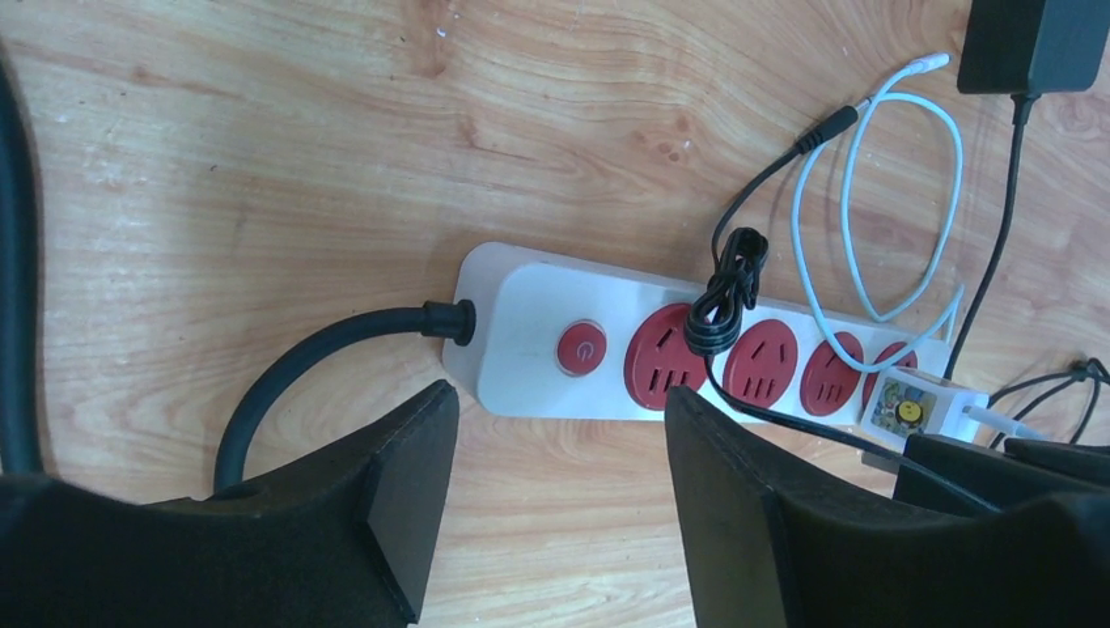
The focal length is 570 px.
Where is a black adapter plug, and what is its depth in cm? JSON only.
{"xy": [1034, 45], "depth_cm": 23.7}
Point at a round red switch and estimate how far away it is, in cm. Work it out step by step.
Location: (580, 352)
Edge pixels: (581, 321), (581, 374)
Apparent size = 374 - 321 = 53 px
Real size ≈ 1.6 cm
Distance = focal length * real size / apparent size = 570 * 1.6 / 53 = 17.2 cm
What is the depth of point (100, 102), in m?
0.122
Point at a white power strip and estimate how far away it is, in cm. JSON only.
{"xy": [537, 291], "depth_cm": 15.5}
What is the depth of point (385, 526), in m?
0.088
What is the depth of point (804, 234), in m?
0.244
